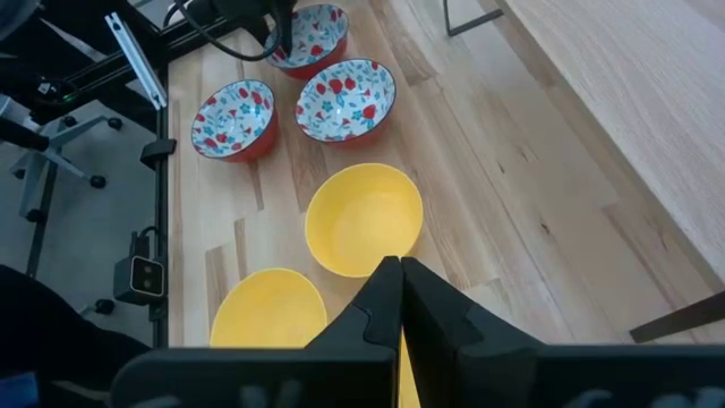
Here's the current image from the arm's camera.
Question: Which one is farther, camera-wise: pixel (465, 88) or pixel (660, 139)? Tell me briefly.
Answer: It's pixel (465, 88).

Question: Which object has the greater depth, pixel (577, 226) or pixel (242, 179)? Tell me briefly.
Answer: It would be pixel (242, 179).

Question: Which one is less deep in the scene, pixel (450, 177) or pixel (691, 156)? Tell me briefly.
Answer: Looks like pixel (691, 156).

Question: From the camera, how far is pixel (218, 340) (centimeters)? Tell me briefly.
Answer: About 34.8 centimeters.

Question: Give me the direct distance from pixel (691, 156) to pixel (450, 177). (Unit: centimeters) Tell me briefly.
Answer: It comes to 21.7 centimeters.

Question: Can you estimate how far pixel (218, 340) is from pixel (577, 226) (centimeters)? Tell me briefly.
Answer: I get 35.4 centimeters.

